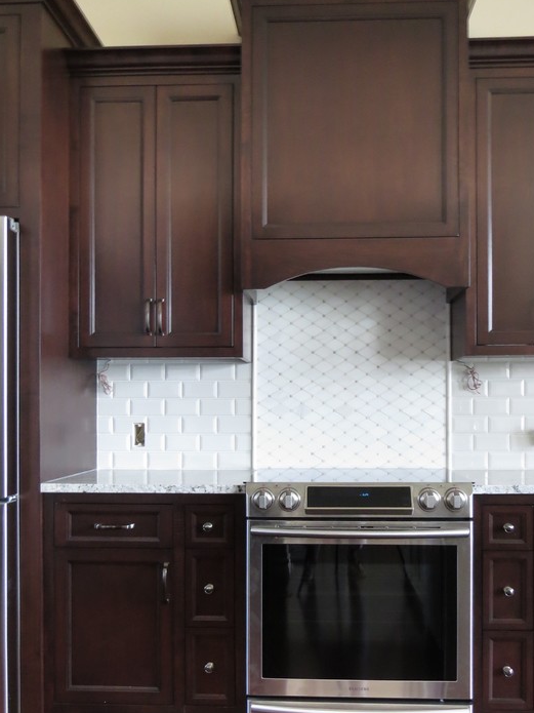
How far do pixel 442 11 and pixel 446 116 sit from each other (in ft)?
1.29

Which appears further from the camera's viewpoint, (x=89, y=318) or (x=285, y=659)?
(x=89, y=318)

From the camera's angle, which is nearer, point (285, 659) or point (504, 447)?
point (285, 659)

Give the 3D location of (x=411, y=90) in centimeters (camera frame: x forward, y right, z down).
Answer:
(264, 57, -103)

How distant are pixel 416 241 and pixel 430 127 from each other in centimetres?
45

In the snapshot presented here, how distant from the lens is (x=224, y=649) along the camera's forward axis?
95.8 inches

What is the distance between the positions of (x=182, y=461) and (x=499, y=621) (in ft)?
5.11

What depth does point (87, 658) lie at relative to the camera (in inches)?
97.5

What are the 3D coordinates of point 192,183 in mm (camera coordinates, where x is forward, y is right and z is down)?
(2843, -310, -718)

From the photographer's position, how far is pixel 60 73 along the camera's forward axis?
2.81 metres

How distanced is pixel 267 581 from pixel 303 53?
2.03 metres

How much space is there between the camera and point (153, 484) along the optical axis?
8.23 ft

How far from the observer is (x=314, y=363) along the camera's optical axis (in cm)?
311

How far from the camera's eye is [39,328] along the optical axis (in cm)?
256

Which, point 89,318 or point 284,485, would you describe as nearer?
point 284,485

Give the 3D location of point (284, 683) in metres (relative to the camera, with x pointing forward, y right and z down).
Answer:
(2.34, 0.06, 1.21)

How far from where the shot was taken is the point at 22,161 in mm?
2611

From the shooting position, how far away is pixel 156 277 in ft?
9.29

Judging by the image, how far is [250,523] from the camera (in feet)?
7.88

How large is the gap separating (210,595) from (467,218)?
5.78 feet

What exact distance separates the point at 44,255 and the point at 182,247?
550 millimetres
